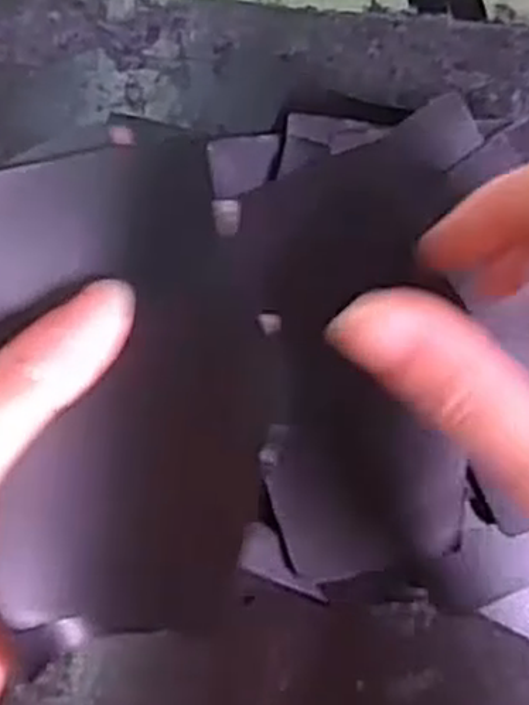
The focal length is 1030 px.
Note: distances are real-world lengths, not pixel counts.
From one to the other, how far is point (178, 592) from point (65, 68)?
173 millimetres

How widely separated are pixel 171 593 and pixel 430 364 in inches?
4.02

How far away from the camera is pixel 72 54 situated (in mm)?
336

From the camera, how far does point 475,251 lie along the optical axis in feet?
0.83

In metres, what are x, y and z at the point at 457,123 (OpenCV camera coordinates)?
(0.061, -0.072, 0.317)

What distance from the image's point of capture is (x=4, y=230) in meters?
0.24

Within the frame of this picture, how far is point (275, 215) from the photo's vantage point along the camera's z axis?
11.35 inches

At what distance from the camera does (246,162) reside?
306mm

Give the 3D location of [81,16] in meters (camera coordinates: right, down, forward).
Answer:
(-0.062, -0.114, 0.336)

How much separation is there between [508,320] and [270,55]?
0.13 meters

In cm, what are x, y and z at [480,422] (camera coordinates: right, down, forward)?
(4.5, 1.4, 21.8)

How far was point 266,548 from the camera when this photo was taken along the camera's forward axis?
296mm

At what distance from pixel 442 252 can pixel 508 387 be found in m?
0.05

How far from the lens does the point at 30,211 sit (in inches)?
9.33

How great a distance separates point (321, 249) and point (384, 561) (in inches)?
3.64

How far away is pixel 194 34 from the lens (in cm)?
34.1

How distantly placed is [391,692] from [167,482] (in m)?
0.12

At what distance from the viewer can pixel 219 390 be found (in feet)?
0.92
